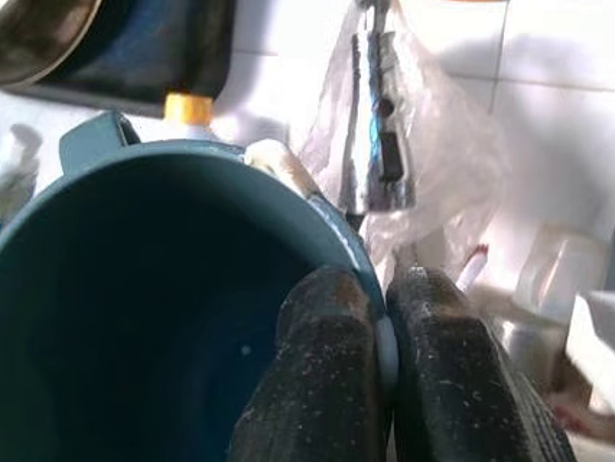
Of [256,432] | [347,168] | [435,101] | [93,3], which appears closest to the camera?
[256,432]

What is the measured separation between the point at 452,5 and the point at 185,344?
0.48 meters

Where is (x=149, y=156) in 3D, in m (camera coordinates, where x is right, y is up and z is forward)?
(-0.028, 0.013, 0.104)

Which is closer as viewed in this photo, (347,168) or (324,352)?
(324,352)

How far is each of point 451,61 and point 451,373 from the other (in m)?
0.53

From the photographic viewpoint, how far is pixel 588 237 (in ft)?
1.72

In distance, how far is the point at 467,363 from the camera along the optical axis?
0.214ft

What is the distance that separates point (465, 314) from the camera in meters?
0.07

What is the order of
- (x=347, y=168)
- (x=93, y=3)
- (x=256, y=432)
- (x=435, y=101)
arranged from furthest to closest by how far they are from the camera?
(x=93, y=3) → (x=435, y=101) → (x=347, y=168) → (x=256, y=432)

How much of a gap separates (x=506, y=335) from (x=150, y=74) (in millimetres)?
397

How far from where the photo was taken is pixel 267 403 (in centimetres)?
6.2

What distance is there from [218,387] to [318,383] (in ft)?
0.37

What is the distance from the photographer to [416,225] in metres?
0.44

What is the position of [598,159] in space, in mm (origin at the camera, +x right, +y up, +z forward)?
(280, 69, 553)

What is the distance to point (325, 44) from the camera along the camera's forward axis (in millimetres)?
560

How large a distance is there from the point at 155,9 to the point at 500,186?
33.0 cm

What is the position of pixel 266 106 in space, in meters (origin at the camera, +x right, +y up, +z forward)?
(-0.039, 0.122, 0.577)

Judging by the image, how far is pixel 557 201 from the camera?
563 millimetres

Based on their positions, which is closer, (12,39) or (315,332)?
(315,332)

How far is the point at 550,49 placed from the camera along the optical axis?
0.54 m

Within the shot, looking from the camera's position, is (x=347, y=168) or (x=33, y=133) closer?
(x=347, y=168)

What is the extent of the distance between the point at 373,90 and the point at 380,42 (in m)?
0.03

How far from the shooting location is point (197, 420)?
0.16m
